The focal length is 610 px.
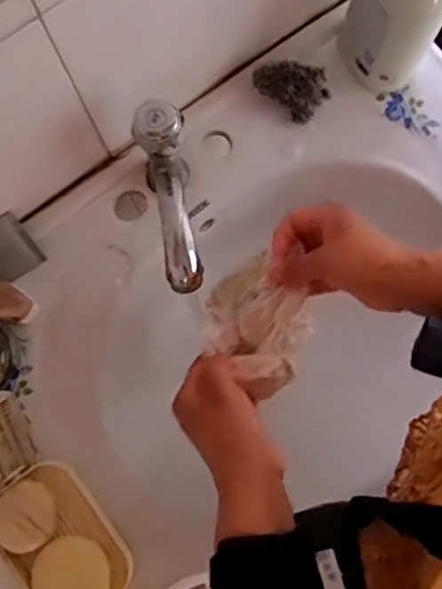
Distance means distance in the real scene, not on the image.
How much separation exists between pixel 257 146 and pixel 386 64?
144 mm

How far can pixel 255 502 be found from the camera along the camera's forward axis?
40.9 centimetres

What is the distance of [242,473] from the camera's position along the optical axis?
418mm

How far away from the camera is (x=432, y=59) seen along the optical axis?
1.999 ft

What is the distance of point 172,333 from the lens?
58.0cm

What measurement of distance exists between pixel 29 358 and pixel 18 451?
83mm

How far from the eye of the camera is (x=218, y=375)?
0.449m

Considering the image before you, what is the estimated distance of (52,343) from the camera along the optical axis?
571 millimetres

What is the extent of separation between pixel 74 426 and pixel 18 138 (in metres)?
0.263

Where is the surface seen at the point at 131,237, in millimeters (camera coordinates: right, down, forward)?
(-87, -57, 584)

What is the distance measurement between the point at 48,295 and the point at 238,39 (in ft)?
0.998

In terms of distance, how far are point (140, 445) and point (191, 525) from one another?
82 mm

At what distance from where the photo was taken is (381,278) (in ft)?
1.427

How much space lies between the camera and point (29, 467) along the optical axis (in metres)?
0.543

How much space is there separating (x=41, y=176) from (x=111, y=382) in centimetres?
20.1

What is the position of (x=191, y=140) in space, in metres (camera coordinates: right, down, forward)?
(-0.029, -0.155, 0.592)

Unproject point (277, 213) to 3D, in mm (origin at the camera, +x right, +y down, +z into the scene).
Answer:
(57, -85, 618)

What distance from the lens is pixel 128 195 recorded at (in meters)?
0.588
